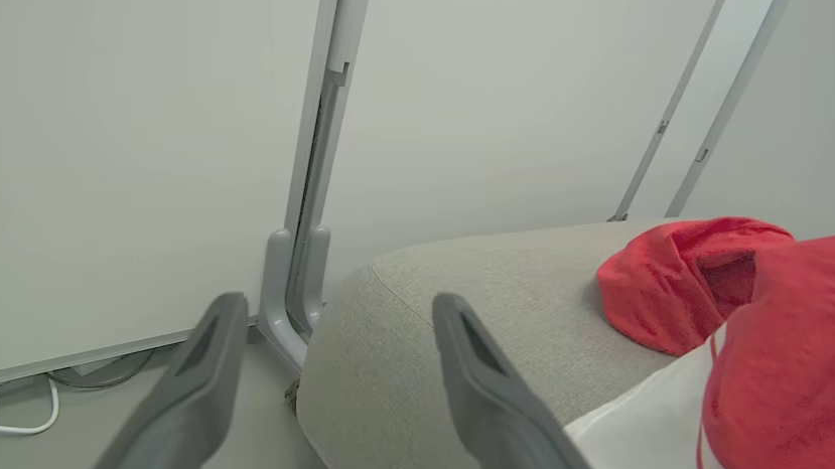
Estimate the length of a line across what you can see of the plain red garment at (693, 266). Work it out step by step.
Actual span ≈ 13.2 cm
Opposite edges: (621, 331), (747, 218)
Span in pixels = √((747 − 621)² + (331 − 218)²) = 169 px
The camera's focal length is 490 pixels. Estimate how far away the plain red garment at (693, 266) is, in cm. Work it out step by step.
Depth = focal length × actual span ÷ span in pixels = 490 × 13.2 ÷ 169 = 38.3 cm
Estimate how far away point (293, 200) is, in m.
0.774
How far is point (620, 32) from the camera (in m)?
1.033
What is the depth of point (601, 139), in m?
1.207
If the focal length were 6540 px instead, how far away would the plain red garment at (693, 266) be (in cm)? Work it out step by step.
Depth = focal length × actual span ÷ span in pixels = 6540 × 13.2 ÷ 169 = 510.8 cm
